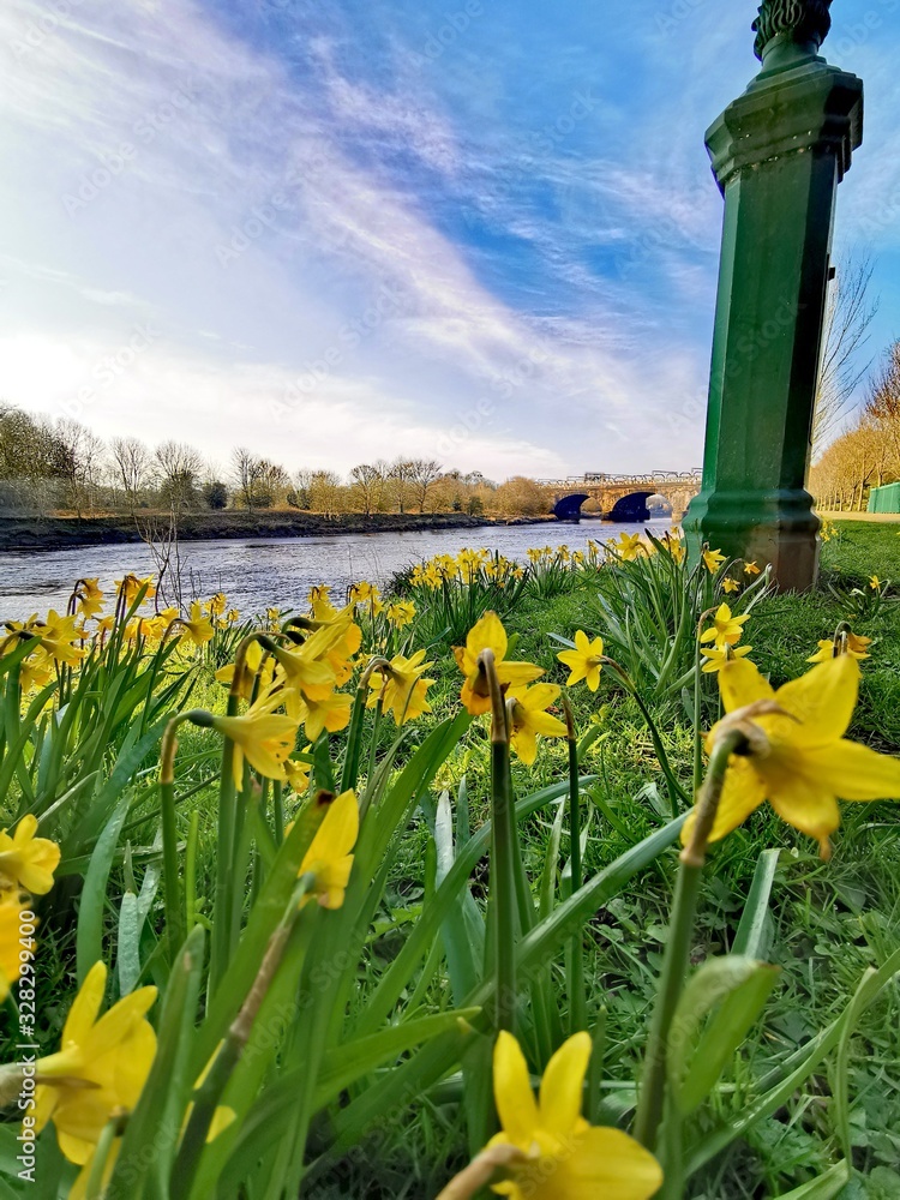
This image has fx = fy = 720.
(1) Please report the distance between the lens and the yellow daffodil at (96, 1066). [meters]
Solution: 0.21 meters, roughly.
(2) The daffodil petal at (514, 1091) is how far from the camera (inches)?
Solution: Somewhere near 7 inches.
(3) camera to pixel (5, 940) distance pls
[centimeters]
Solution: Close to 21 centimeters.
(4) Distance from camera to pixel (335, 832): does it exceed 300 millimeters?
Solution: No
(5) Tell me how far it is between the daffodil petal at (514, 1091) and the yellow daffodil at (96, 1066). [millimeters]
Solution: The distance is about 122 millimeters.
